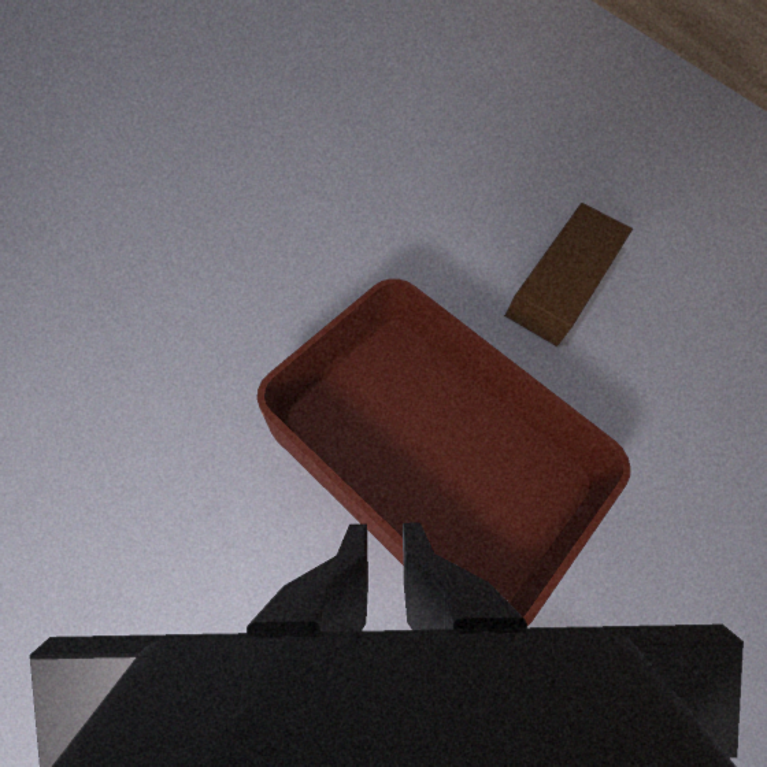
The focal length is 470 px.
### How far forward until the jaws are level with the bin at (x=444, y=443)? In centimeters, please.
22.1 centimeters

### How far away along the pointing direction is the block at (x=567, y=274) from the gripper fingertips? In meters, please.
0.272 meters

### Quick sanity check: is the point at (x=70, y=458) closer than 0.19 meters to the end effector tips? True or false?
false

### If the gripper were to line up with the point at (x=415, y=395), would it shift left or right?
right

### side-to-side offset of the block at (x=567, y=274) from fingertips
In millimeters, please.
right: 157 millimeters

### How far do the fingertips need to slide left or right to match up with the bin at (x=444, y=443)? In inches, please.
right: 1.8 inches

